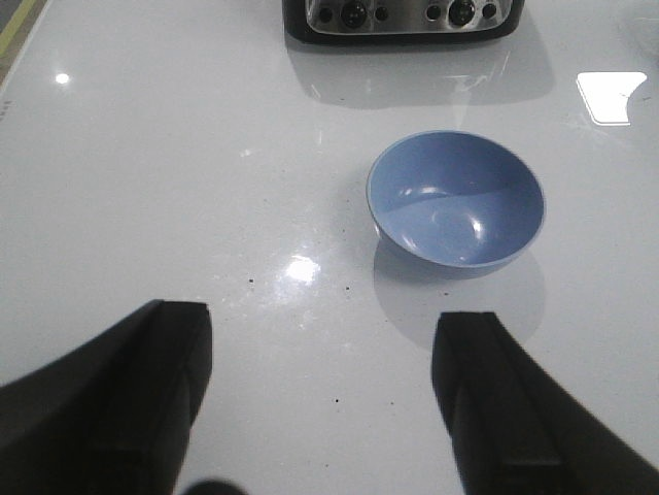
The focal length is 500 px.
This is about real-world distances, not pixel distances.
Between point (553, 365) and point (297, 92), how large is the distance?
35.9 centimetres

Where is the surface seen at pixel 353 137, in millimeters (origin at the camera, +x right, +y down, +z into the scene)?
(23, -86, 502)

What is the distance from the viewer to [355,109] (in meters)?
0.525

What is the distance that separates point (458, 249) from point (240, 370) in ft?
0.653

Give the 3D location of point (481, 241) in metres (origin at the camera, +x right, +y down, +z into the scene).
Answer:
(0.126, 0.014, 0.422)

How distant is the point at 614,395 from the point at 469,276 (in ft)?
0.408

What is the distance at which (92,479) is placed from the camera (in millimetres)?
74

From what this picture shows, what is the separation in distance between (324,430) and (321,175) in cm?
22.6

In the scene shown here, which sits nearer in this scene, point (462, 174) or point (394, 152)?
point (394, 152)

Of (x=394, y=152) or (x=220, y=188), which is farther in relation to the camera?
(x=220, y=188)

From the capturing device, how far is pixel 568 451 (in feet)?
0.233

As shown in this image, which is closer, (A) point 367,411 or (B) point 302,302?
(A) point 367,411

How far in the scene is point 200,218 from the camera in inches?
17.53

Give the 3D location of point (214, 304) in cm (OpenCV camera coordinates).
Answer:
(-9.0, 6.3, 39.5)

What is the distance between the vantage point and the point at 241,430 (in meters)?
0.341

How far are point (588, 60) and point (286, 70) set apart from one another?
0.336 meters

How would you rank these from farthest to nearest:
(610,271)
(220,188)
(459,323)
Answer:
(220,188), (610,271), (459,323)

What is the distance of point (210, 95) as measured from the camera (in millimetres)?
541

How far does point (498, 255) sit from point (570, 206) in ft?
0.348

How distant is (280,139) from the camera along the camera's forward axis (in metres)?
0.501

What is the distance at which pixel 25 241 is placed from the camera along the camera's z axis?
43.4 centimetres

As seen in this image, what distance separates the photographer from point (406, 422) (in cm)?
34.2

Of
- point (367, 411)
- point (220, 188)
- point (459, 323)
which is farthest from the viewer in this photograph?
point (220, 188)
